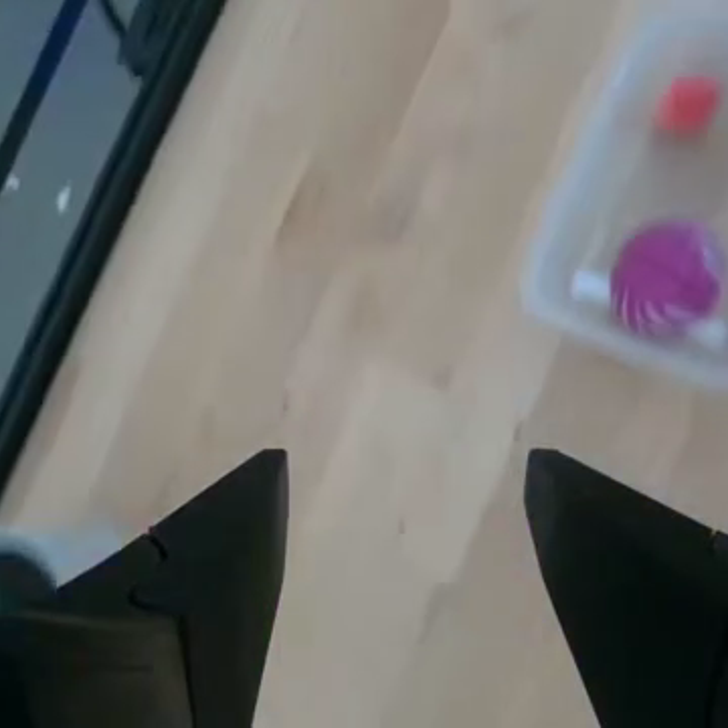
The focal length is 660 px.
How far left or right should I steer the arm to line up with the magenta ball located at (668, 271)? right 0.135 metres
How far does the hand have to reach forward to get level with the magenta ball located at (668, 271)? around 0.204 metres
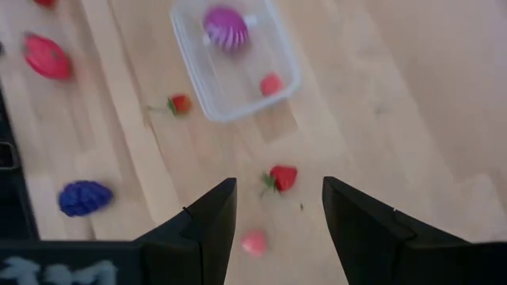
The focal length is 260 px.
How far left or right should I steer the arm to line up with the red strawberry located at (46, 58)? left 0.314 metres
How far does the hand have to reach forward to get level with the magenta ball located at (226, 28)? around 0.245 metres
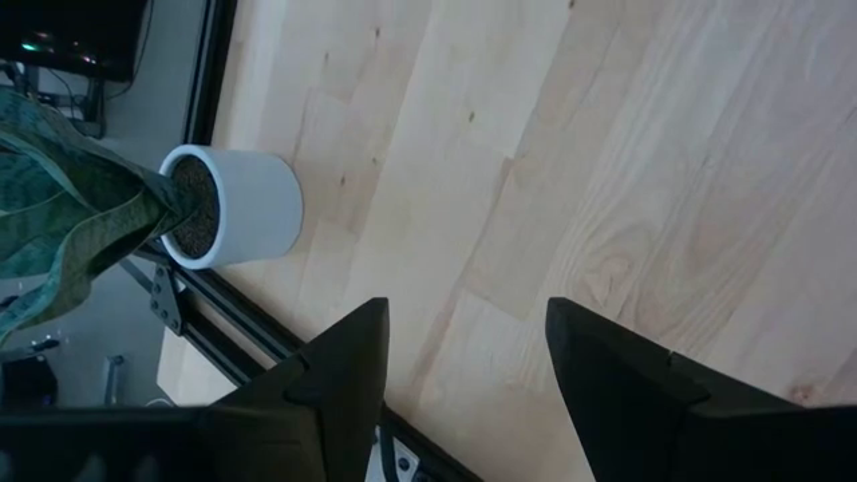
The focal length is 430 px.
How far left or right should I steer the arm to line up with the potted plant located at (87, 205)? left 0.205 metres
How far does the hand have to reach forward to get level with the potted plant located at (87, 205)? around 0.138 metres
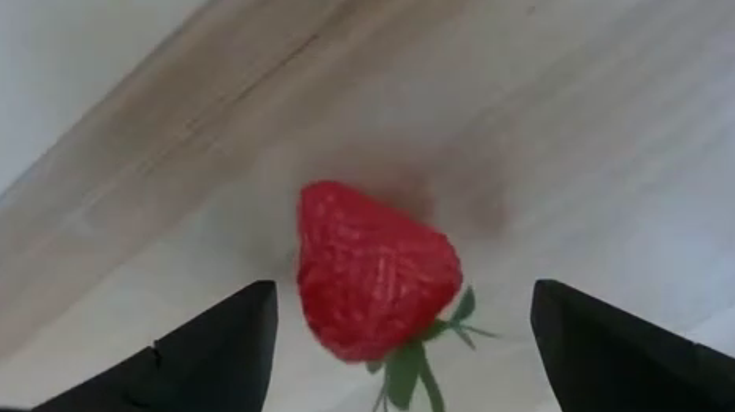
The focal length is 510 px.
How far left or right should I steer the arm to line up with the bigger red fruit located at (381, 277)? left 0.007 metres
